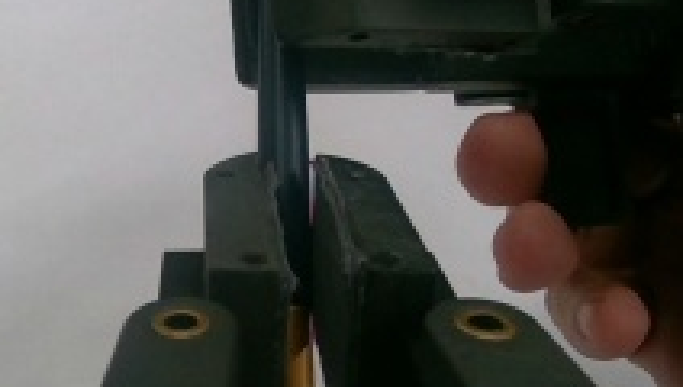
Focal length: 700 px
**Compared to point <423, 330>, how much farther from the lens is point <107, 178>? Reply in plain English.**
Point <107, 178> is farther from the camera than point <423, 330> by 21.1 centimeters.

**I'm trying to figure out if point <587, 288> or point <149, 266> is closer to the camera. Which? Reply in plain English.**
Depth-wise, of point <587, 288> and point <149, 266>, the nearer is point <587, 288>.

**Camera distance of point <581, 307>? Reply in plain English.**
The scene depth at point <581, 307> is 15.6 centimeters.

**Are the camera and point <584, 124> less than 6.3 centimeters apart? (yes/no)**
No.

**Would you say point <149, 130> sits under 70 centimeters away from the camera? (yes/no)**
Yes.

